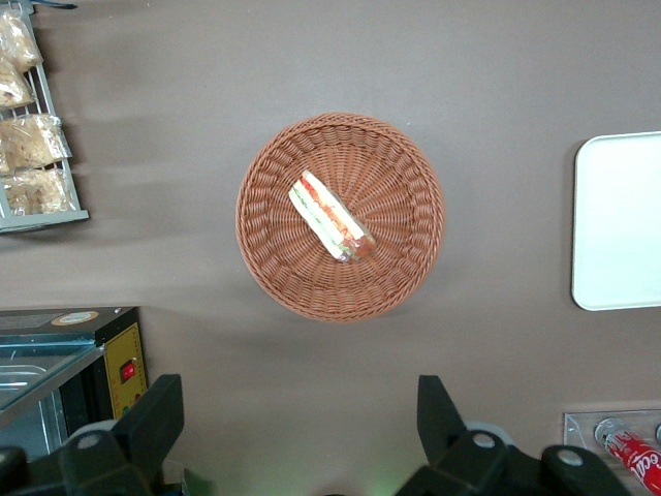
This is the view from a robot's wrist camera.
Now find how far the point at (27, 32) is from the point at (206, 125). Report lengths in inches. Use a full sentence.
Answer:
The distance separating the point at (206, 125) and the point at (27, 32) is roughly 10.2 inches.
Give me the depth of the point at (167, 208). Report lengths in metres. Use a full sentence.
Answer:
The point at (167, 208) is at a depth of 0.623 metres.
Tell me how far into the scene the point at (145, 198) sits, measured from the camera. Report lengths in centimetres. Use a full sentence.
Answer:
The range from the camera to the point at (145, 198) is 62.2 centimetres.
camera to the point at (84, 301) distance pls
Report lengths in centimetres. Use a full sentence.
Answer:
The z-distance from the camera to the point at (84, 301) is 65.3 centimetres.
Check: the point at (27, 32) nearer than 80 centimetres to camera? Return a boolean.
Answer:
true
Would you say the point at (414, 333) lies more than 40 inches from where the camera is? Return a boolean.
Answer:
false
